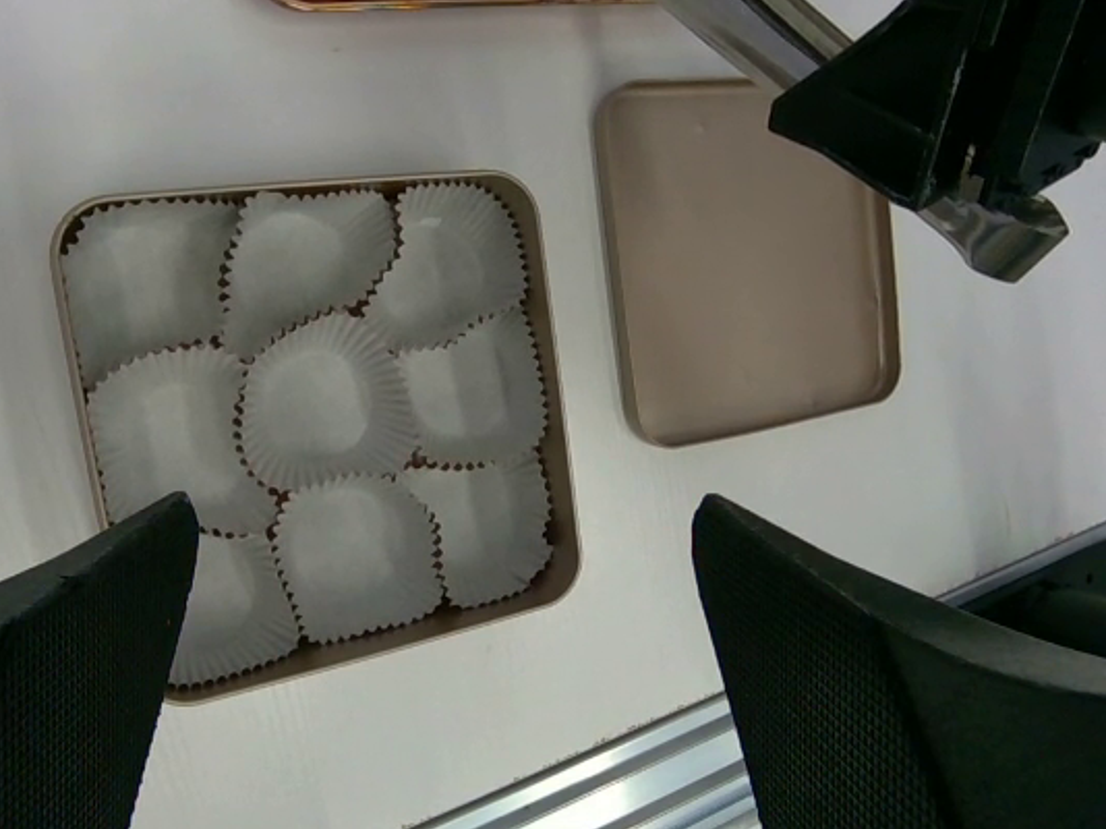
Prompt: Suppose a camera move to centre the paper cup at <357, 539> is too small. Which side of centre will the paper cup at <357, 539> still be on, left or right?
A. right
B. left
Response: B

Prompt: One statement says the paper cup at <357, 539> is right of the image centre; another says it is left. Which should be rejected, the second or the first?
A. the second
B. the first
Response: B

